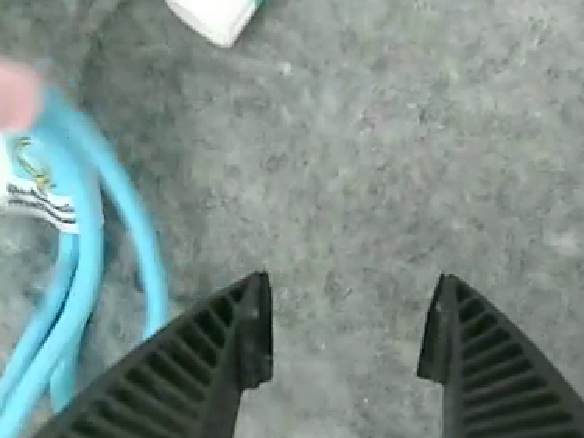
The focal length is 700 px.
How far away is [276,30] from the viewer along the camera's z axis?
0.604ft

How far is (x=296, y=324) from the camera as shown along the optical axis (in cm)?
18.1

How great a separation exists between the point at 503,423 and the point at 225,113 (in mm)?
114

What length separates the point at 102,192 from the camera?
0.589ft

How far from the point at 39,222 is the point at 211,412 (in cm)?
10.1

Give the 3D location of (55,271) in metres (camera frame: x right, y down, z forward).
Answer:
(-0.059, 0.013, 0.181)

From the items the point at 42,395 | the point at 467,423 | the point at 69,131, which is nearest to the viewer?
the point at 467,423

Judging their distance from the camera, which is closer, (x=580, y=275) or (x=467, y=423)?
(x=467, y=423)

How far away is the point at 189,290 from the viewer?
182mm

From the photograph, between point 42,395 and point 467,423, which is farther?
point 42,395

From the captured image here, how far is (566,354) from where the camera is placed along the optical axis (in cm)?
18.0

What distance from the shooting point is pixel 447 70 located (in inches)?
7.21

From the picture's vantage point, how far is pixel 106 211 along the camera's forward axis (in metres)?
0.182

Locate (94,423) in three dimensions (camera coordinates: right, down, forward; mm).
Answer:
(-25, 26, 94)

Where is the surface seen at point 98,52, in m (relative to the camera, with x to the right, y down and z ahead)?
(-0.050, -0.043, 0.184)

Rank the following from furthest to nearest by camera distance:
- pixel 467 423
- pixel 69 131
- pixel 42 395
pixel 42 395
pixel 69 131
pixel 467 423

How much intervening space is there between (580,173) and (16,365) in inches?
5.98

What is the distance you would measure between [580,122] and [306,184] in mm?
75

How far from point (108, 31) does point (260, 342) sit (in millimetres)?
103

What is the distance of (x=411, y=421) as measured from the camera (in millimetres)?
180

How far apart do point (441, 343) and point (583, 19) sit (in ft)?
0.370

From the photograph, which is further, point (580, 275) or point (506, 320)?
point (580, 275)

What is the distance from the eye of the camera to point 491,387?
100 millimetres
